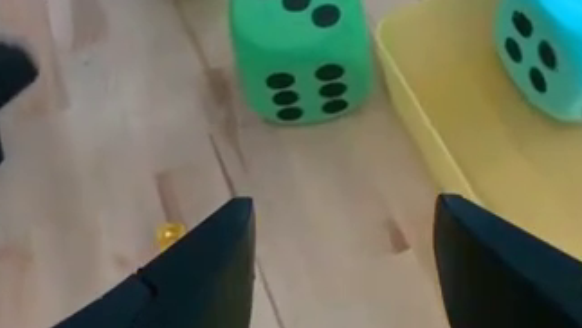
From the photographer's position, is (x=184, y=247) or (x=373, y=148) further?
(x=373, y=148)

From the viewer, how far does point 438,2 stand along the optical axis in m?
0.35

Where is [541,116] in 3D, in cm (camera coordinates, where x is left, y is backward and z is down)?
(-16.1, -37.3, -3.1)

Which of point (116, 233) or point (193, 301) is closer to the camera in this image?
point (193, 301)

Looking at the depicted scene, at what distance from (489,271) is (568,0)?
28.1cm

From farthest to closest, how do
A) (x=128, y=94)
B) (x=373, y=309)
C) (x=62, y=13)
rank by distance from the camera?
(x=62, y=13)
(x=128, y=94)
(x=373, y=309)

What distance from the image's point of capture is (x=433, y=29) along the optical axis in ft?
1.19

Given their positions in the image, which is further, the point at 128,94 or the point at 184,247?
the point at 128,94

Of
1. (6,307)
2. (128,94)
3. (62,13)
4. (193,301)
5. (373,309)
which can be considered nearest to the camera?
(193,301)

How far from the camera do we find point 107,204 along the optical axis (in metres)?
0.39

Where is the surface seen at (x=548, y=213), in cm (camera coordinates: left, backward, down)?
(-15.3, -34.8, 2.9)

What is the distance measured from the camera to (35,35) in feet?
1.51

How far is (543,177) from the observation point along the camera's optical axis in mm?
357

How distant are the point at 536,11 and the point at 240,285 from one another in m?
0.29

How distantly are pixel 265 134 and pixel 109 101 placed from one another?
0.393ft

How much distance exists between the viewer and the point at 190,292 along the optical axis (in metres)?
0.07

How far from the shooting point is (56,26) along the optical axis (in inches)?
18.20

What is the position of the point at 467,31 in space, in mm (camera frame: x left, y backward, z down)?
(-115, -377, -86)

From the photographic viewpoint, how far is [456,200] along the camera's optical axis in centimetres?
10.3

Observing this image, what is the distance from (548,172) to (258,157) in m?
0.18

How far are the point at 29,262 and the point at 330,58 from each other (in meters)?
0.23

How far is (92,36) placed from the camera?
453 millimetres

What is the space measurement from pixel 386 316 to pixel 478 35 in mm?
191
